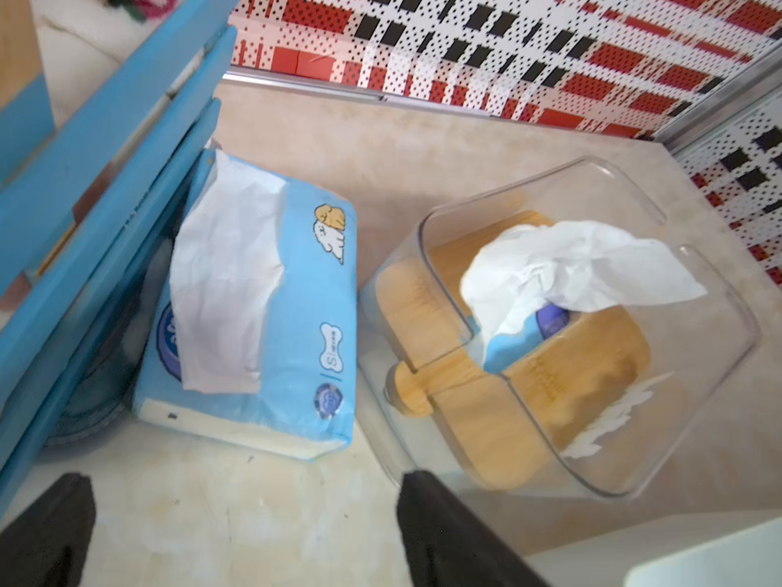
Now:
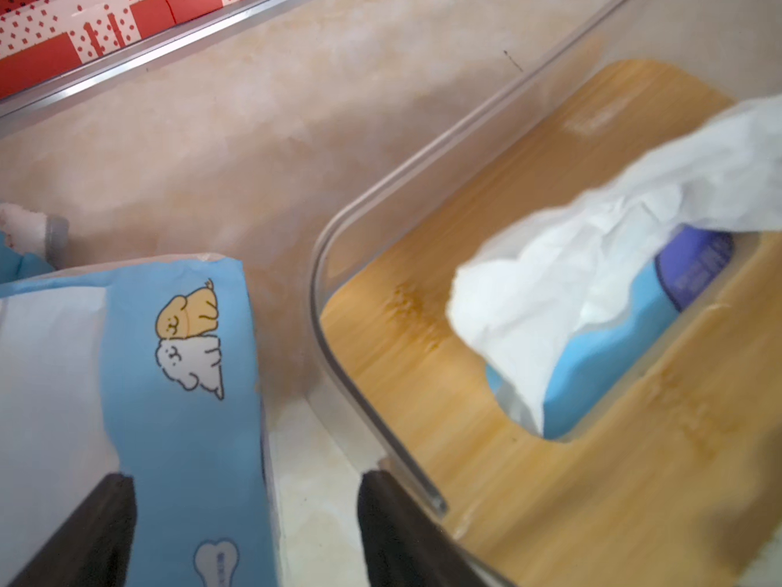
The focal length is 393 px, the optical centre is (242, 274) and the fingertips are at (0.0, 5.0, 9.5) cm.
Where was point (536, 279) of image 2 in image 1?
[497, 285]
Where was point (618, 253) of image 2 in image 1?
[524, 298]
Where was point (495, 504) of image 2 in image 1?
[457, 395]
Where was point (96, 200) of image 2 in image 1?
[232, 147]
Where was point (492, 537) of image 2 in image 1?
[454, 409]
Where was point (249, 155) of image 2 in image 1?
[336, 171]
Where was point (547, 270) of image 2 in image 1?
[501, 284]
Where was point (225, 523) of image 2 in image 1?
[337, 319]
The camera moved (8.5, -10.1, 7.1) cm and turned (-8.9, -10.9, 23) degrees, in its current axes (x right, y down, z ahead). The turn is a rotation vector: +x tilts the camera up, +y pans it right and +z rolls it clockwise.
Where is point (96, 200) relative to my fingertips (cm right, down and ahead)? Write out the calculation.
In image 1: (232, 147)
Lens distortion: small
With the camera's turn undone = (232, 147) rotated by (8.9, 10.9, -23) degrees = (242, 77)
Shift in x = 242 - 96 = 146 px
Pixels from centre = 242 - 242 = 0 px
Depth = (focal length * move right - pixels from centre * move ahead) / shift = (393 * 8.5 - 0 * 7.1) / 146 = (3340.5 - 0) / 146 = 3340.5 / 146 = 22.9 cm
Right of the camera ~ -8.5 cm
Down from the camera ~ -4.0 cm
From the fingertips = (right, down, depth) - fingertips = (-8.5, -4.0, 22.9) - (0.0, 5.0, 9.5) = (-8.5, -9.0, 13.4) cm
Between the fingers? no
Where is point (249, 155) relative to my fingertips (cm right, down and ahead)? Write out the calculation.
In image 1: (336, 171)
Lens distortion: small
With the camera's turn undone = (336, 171) rotated by (8.9, 10.9, -23) degrees = (358, 47)
Shift in x = 358 - 249 = 109 px
Pixels from centre = 358 - 242 = 116 px
Depth = (focal length * move right - pixels from centre * move ahead) / shift = (393 * 8.5 - 116 * 7.1) / 109 = (3340.5 - 823.6) / 109 = 2516.9 / 109 = 23.1 cm
Right of the camera ~ 0.4 cm
Down from the camera ~ -6.5 cm
From the fingertips = (right, down, depth) - fingertips = (0.4, -6.5, 23.1) - (0.0, 5.0, 9.5) = (0.4, -11.5, 13.6) cm
Between the fingers? no
